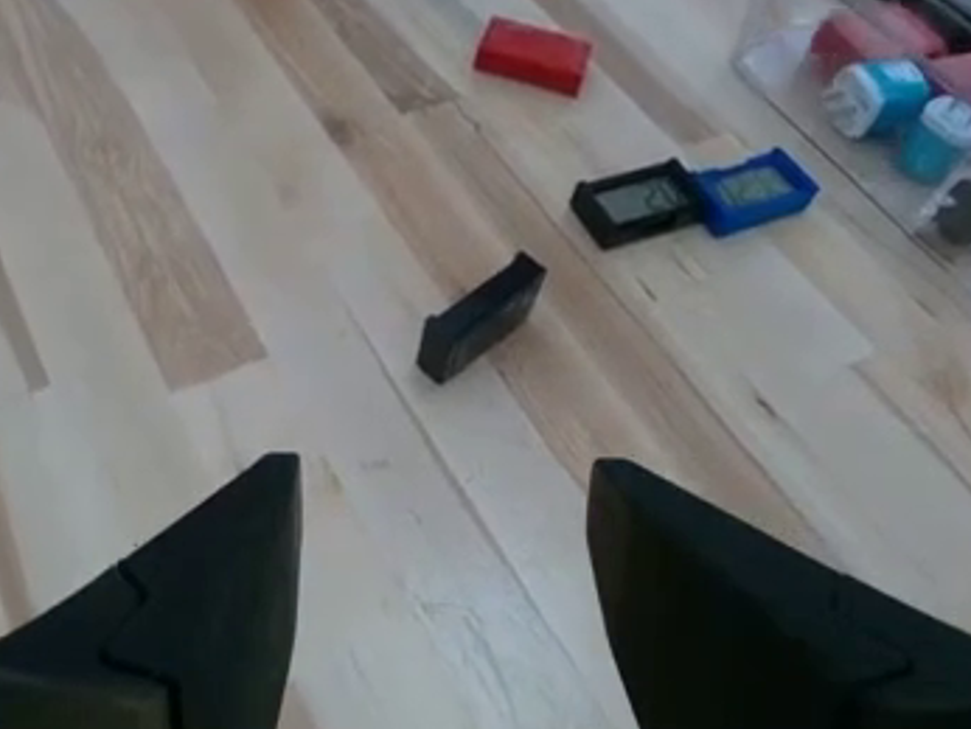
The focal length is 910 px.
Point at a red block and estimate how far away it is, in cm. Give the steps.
Location: (534, 54)
Opposite edges: (480, 40), (586, 70)
Size in the image = √((586 − 480)² + (70 − 40)²) = 110 px
Physical size ≈ 6.2 cm
Depth = focal length × physical size ÷ size in the image = 910 × 6.2 ÷ 110 = 51.3 cm
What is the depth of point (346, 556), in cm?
35.3
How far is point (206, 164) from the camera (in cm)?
47.0
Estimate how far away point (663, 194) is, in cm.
46.8
